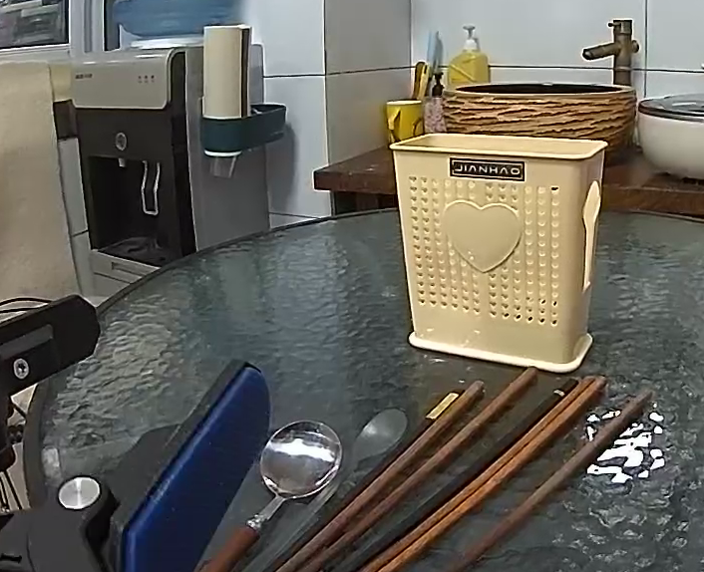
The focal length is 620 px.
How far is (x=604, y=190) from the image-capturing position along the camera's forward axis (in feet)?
3.05

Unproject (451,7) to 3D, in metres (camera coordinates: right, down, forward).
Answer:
(0.227, -0.687, 1.396)

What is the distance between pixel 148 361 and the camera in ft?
1.57

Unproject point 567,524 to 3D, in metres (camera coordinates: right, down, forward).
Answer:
(0.099, 0.122, 0.277)

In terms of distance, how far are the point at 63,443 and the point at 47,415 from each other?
45 millimetres

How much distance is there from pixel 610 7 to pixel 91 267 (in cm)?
132.9

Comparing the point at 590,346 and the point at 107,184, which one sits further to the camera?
the point at 107,184

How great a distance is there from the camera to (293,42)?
3.924ft

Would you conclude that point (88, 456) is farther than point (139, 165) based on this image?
No

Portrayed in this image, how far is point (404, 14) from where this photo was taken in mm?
1417

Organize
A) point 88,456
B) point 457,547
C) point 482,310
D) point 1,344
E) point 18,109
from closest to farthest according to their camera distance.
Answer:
point 1,344 → point 457,547 → point 88,456 → point 482,310 → point 18,109

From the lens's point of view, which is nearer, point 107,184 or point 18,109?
point 18,109

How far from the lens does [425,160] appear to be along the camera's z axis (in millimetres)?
412

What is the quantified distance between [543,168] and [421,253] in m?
0.12

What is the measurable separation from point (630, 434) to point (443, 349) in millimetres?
164

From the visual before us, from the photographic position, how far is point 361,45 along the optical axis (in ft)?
4.19

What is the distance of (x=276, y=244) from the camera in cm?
75.4

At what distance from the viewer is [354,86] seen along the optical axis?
1.28m

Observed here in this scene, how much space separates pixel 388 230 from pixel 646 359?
427mm

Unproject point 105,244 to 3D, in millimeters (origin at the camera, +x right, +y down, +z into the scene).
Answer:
(-552, -70, 1284)

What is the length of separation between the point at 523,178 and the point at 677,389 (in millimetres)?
179

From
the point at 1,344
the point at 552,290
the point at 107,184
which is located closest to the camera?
the point at 1,344

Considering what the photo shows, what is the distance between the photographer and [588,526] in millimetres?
272
